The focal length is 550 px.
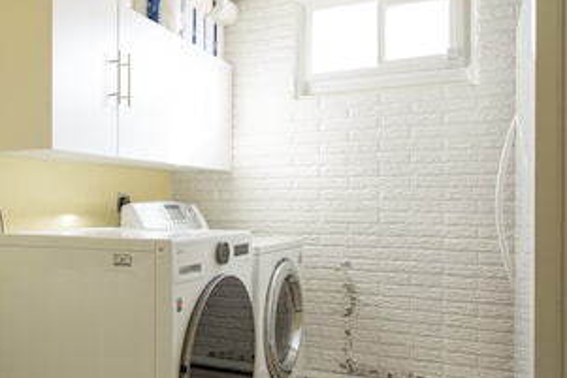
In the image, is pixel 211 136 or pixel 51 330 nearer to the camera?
pixel 51 330

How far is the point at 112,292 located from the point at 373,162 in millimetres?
1828

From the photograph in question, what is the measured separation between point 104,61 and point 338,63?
62.3 inches

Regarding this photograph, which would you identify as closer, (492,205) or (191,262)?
(191,262)

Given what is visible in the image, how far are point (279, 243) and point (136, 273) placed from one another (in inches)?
41.6

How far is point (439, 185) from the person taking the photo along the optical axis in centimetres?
306

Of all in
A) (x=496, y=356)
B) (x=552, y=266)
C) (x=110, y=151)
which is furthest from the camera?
(x=496, y=356)

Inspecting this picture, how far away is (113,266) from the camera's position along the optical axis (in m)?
1.78

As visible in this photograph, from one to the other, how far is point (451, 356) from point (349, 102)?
148 centimetres

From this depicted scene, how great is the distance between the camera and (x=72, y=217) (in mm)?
2594

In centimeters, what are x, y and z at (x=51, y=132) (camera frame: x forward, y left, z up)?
(189, 83, 20)

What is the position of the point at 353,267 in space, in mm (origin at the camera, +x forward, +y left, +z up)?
(3190, -376, -450)

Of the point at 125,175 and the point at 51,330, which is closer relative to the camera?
the point at 51,330

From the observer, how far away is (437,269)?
3059mm

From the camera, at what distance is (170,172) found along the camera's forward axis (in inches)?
140

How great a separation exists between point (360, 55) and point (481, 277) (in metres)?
1.40

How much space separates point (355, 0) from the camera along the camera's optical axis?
3.29 meters

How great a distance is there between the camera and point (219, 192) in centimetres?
348

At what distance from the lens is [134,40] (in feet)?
7.89

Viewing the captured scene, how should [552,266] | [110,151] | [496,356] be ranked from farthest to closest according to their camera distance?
1. [496,356]
2. [110,151]
3. [552,266]

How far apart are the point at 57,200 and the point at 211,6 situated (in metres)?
1.46

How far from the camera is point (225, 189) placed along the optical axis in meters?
3.47

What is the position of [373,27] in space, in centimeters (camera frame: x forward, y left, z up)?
(330, -50, 93)
